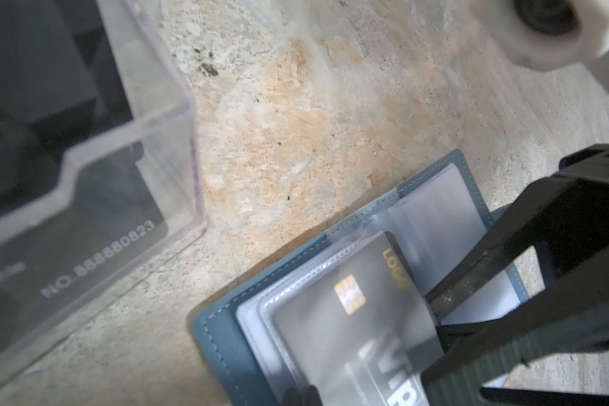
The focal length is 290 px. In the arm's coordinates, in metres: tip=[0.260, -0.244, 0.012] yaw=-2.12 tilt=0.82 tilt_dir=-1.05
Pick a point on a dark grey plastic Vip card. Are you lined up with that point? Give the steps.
Dark grey plastic Vip card: pixel (356, 330)
Where the gripper would land if lowered vertically: (284, 397)
Gap right in the picture ≈ 0.020 m
Gap up in the picture ≈ 0.021 m
Picture right, in the arm's axes = (cos(yaw), sin(yaw)) = (cos(-2.12), sin(-2.12)) = (-0.522, -0.853)
Picture up, in the arm's axes = (-sin(yaw), cos(yaw)) = (0.853, -0.522)
Move = gap right × picture right + gap up × picture up = 0.020 × (-0.522, -0.853) + 0.021 × (0.853, -0.522) = (0.007, -0.028) m
New position = tip + move = (0.260, -0.244) + (0.007, -0.028) = (0.267, -0.272) m
Length of the move = √(0.007² + (-0.028)²) = 0.029 m
Lined up (within 0.02 m)? 0.029 ≥ 0.02, so no
